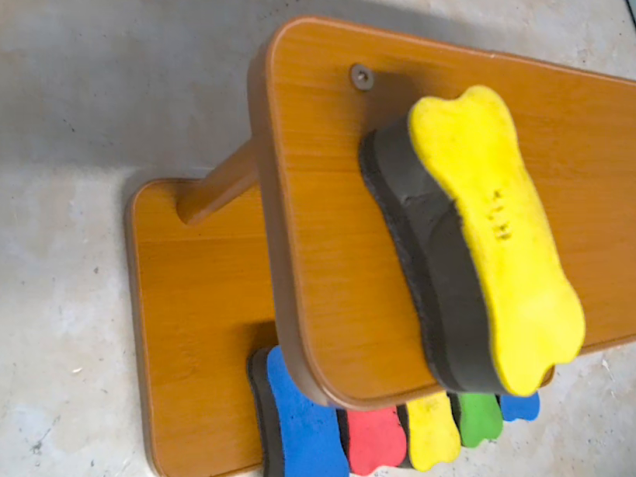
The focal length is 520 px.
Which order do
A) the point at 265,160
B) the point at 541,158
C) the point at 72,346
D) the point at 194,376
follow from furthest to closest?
1. the point at 194,376
2. the point at 72,346
3. the point at 541,158
4. the point at 265,160

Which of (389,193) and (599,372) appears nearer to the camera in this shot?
(389,193)

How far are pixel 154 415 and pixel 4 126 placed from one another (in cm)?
14.1

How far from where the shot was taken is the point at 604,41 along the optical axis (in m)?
0.568

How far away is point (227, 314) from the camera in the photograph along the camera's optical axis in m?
0.259

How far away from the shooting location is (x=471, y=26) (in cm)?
44.4

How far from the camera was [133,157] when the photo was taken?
0.255 m

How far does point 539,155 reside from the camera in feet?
0.616

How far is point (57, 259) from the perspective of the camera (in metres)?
0.225

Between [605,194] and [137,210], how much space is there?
197mm

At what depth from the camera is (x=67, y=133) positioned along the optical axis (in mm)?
239

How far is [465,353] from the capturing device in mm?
132

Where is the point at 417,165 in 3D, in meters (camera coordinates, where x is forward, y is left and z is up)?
(0.128, -0.023, 0.016)

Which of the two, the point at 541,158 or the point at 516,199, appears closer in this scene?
the point at 516,199

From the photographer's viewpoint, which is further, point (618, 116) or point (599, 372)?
point (599, 372)

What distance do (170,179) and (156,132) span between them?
0.028 metres

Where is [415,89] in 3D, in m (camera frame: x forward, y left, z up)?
(0.159, -0.028, 0.041)

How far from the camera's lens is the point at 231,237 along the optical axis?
0.885 ft

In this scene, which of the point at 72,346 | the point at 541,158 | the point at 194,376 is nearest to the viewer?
the point at 541,158

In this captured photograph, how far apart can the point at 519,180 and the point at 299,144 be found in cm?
5.8

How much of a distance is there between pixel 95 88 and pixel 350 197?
177 mm

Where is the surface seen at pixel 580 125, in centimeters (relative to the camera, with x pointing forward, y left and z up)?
(20.6, -9.6, 3.9)

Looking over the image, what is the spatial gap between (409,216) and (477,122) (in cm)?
2.8
